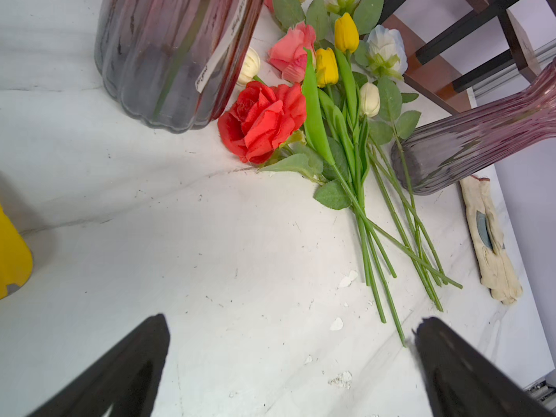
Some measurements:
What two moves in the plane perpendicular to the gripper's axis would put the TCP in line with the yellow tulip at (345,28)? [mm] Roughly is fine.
right by 66 / up by 103

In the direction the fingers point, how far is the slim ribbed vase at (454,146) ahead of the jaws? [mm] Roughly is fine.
279

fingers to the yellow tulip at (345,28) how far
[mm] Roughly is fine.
361

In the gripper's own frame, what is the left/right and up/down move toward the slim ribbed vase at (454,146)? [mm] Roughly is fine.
right by 217 / down by 32

